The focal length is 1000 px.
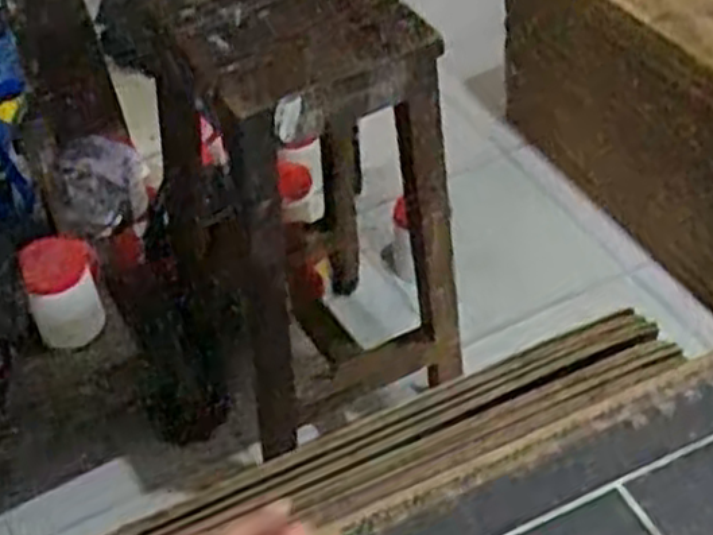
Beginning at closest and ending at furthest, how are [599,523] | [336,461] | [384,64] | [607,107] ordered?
[599,523], [336,461], [384,64], [607,107]

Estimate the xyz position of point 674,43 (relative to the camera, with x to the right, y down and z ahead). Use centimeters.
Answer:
(52.4, -37.0, 169.4)

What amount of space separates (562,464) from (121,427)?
47.06 inches

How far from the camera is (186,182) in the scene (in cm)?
184.4

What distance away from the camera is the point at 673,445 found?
530mm

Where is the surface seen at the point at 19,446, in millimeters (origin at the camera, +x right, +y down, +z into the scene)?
(-531, 282, 1545)

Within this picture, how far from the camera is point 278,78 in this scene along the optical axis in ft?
4.011

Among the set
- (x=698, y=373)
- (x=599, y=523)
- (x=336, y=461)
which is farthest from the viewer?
(x=336, y=461)

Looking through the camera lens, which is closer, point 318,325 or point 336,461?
point 336,461

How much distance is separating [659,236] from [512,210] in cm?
30.8

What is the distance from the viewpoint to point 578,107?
1.974 m

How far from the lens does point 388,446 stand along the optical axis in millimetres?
743

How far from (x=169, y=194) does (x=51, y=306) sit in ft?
1.572

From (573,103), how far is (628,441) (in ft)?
5.010

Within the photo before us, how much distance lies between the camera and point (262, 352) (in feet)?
5.425

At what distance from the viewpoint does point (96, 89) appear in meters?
2.231

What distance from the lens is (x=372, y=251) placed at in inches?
80.80

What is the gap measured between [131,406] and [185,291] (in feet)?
0.674

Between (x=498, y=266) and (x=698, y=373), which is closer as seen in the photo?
(x=698, y=373)

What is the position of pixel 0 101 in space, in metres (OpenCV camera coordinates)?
(-0.445, -0.207, 1.232)

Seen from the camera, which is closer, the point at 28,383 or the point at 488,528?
the point at 488,528

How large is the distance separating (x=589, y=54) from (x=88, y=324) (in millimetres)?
1044

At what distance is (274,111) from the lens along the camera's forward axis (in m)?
1.145
